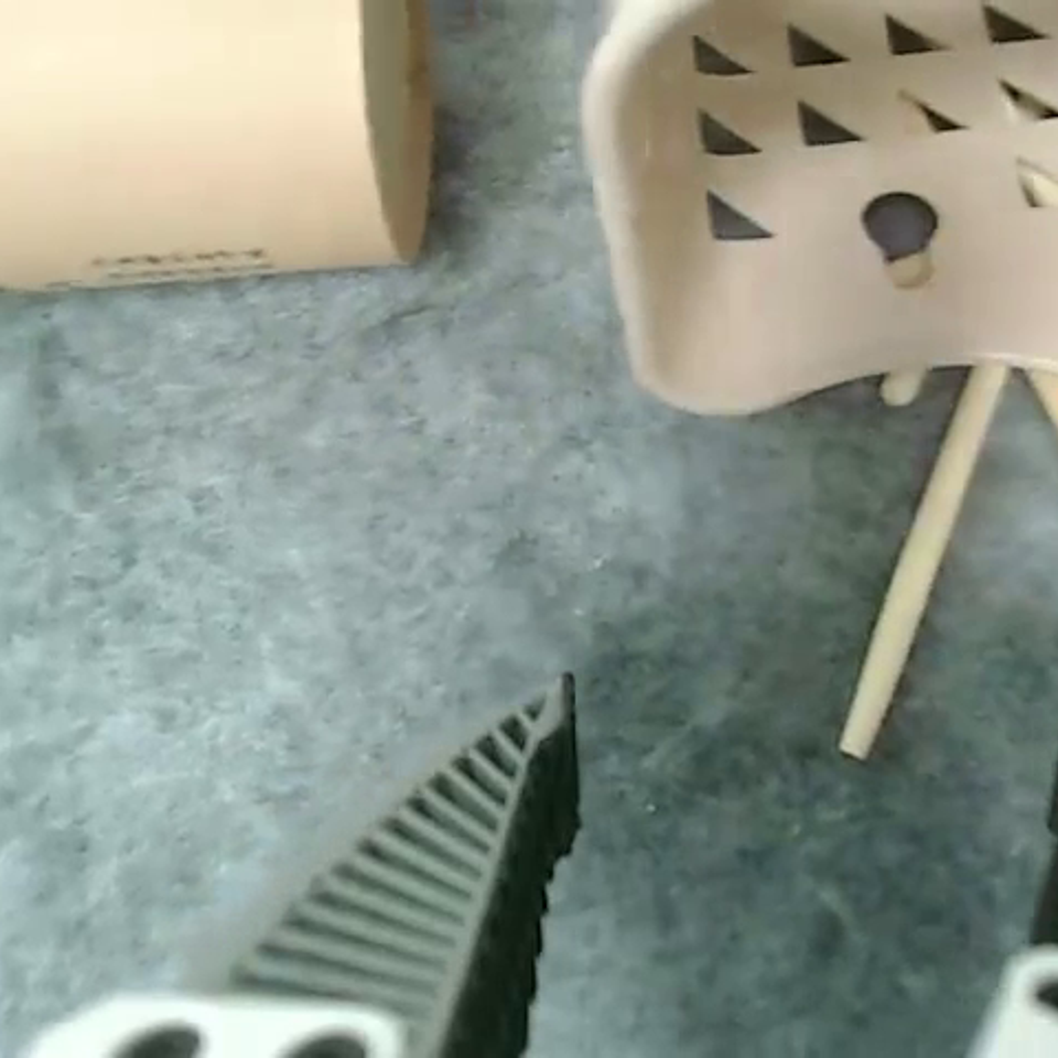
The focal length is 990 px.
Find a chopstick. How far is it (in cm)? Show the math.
Location: (926, 552)
Edges: (850, 755), (988, 367)
Span in pixels = sqrt((988 - 850)^2 + (755 - 367)^2) = 412 px
Physical span ≈ 6.0 cm
Depth = focal length * physical span / span in pixels = 990 * 6.0 / 412 = 14.4 cm
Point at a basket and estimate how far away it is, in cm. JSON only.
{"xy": [1032, 311], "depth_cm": 14.3}
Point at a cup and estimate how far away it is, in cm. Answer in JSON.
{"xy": [195, 131], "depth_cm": 11.7}
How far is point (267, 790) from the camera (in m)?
0.139
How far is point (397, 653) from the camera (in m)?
0.142
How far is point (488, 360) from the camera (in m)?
0.150
